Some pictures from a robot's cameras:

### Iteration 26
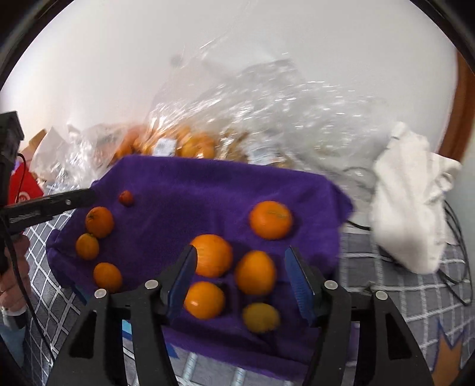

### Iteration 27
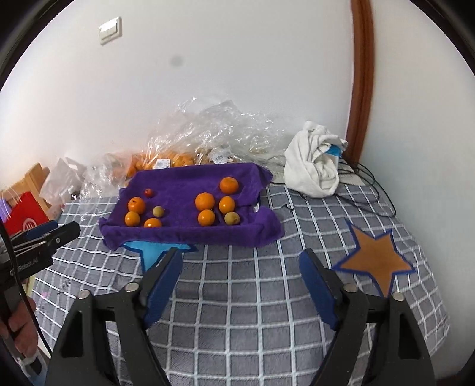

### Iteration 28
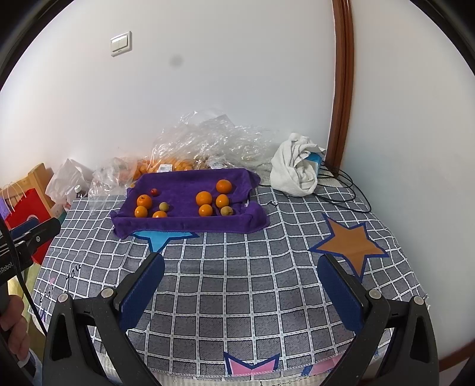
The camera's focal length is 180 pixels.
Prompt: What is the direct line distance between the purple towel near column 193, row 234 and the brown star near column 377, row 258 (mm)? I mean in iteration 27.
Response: 342

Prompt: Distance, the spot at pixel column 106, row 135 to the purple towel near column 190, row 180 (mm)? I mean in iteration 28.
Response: 448

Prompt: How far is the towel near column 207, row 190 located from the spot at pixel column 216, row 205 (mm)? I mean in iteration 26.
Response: 32

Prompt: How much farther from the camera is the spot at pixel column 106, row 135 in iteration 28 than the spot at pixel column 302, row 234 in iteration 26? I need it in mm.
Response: 378

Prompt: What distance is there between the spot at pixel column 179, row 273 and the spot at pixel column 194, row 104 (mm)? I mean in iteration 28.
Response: 533

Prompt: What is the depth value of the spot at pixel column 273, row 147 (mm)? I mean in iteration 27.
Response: 510

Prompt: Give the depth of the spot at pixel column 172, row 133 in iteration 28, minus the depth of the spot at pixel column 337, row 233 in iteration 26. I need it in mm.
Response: 419

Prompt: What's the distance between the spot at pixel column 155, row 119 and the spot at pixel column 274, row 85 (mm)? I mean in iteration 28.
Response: 444

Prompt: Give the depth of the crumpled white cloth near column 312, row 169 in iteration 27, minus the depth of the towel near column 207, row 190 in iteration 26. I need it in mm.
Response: 120

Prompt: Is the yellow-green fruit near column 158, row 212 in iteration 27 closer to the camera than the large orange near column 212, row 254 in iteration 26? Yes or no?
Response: no

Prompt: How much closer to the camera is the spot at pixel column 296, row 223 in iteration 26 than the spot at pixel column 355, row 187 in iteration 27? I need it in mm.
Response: 224

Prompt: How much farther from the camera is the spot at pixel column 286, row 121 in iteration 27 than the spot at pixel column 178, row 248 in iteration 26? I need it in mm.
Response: 358

